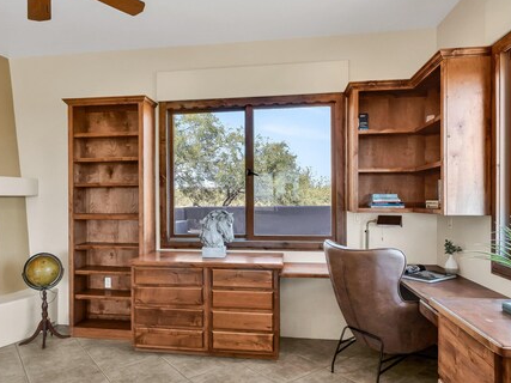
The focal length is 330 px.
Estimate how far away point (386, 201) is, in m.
2.89
